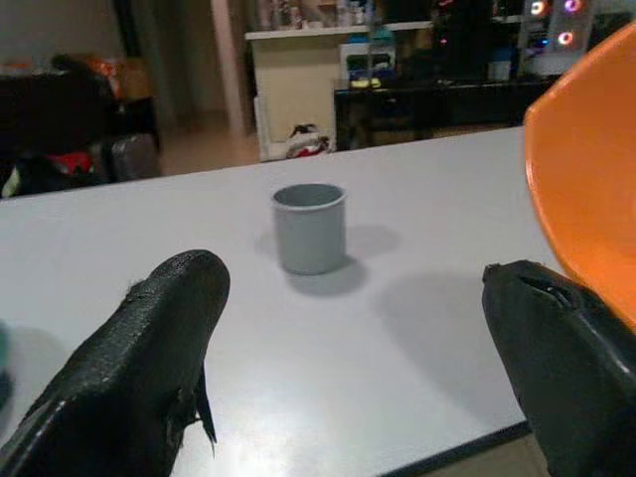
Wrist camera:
what is distance of the spot at pixel (588, 99) to the camera
In inches, please. Digits only. -> 7.5
the depth at the spot at pixel (104, 345)? In inches, please. Digits only. -> 2.5
how much further back is the spot at pixel (493, 451) compared to the spot at pixel (518, 374)
In inches, please. Digits only. -> 5.6
the depth at the spot at pixel (393, 349)? In inches, please. Digits only. -> 12.0
Let me know the depth of the spot at pixel (292, 249). In inches, please. Digits only. -> 15.8
